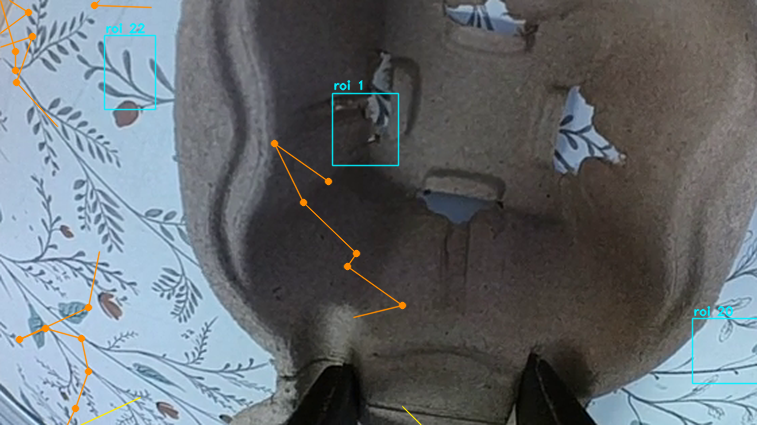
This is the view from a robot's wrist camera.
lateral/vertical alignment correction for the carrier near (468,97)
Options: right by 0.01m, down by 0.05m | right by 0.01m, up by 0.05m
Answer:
right by 0.01m, up by 0.05m
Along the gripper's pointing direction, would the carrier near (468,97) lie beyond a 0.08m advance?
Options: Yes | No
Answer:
No
